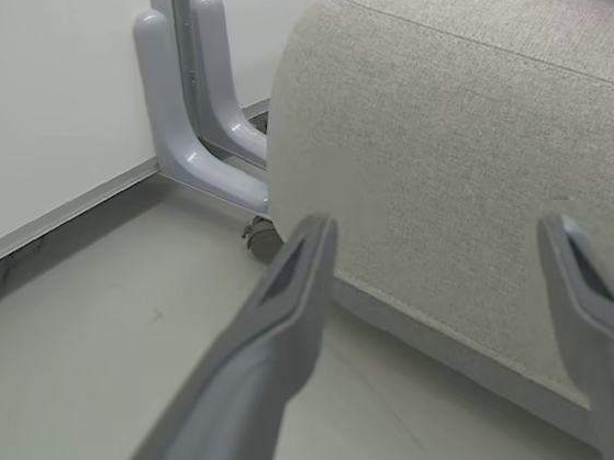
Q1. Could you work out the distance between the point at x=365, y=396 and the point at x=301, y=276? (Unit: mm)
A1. 447 mm

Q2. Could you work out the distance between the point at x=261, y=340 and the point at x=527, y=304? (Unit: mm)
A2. 299 mm

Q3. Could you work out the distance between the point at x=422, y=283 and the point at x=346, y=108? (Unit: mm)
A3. 140 mm

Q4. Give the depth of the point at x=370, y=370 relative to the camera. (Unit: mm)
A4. 530 mm

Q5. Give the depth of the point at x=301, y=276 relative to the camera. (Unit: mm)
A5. 90 mm

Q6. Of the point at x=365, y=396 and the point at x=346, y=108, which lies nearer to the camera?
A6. the point at x=346, y=108

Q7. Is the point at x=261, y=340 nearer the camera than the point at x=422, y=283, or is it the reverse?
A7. the point at x=261, y=340

